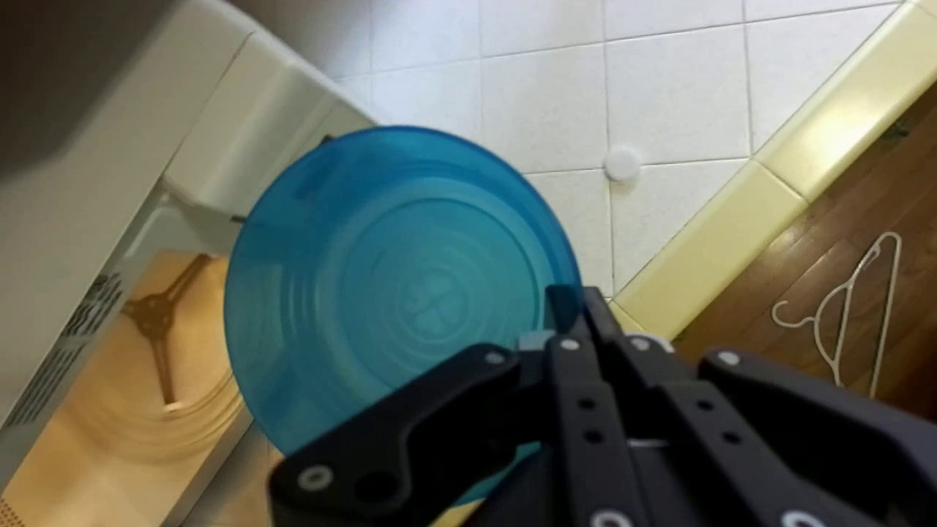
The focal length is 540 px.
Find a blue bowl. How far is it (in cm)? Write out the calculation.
Location: (401, 251)
Opposite edges: (226, 337), (533, 189)
Size in the image = √((533 − 226)² + (337 − 189)²) = 341 px
Real size ≈ 10.7 cm
Distance = focal length × real size ÷ size in the image = 540 × 10.7 ÷ 341 = 16.9 cm
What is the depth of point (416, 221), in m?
0.176
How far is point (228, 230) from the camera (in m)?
0.310
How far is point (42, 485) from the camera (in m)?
0.529
